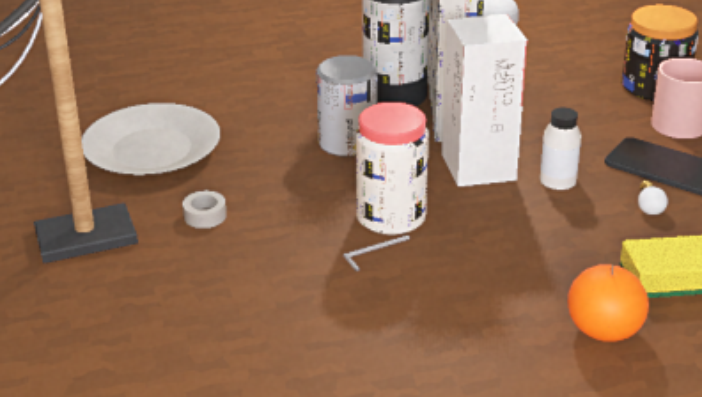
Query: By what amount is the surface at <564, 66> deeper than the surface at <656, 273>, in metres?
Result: 0.45
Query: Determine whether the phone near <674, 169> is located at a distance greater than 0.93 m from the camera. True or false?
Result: True.
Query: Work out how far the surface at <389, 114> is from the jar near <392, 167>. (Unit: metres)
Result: 0.06
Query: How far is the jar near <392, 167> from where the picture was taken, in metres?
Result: 1.25
